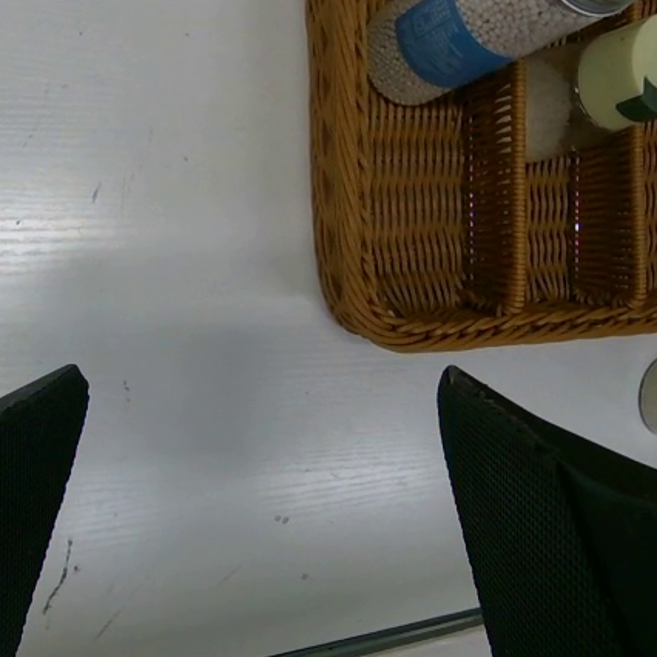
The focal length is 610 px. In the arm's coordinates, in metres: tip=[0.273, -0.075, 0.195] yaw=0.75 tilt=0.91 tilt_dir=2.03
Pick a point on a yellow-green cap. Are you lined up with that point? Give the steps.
Yellow-green cap: pixel (640, 73)
Spot straight below the gripper: (152, 330)
Error right in the image ≈ 0.204 m
Error up in the image ≈ 0.123 m
Image right, in the arm's axes = (cos(yaw), sin(yaw)) = (cos(0.75), sin(0.75)) = (0.732, 0.682)
Image up, in the arm's axes = (-sin(yaw), cos(yaw)) = (-0.682, 0.732)
Move = error right * image right + error up * image up = 0.204 * (0.732, 0.682) + 0.123 * (-0.682, 0.732) = (0.065, 0.229) m
Goal = tip + move = (0.273, -0.075) + (0.065, 0.229) = (0.338, 0.154) m
Distance to move = sqrt(0.065^2 + 0.229^2) = 0.238 m
Lined up (within 0.02 m)? 0.238 >= 0.02, so no
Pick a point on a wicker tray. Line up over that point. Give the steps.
Wicker tray: pixel (455, 245)
Spot straight below the gripper: (152, 330)
Error right in the image ≈ 0.182 m
Error up in the image ≈ 0.050 m
Image right, in the arm's axes = (cos(yaw), sin(yaw)) = (cos(0.75), sin(0.75)) = (0.732, 0.682)
Image up, in the arm's axes = (-sin(yaw), cos(yaw)) = (-0.682, 0.732)
Move = error right * image right + error up * image up = 0.182 * (0.732, 0.682) + 0.050 * (-0.682, 0.732) = (0.099, 0.161) m
Goal = tip + move = (0.273, -0.075) + (0.099, 0.161) = (0.372, 0.086) m
Distance to move = sqrt(0.099^2 + 0.161^2) = 0.189 m
Lined up already (within 0.02 m)? 0.189 >= 0.02, so no
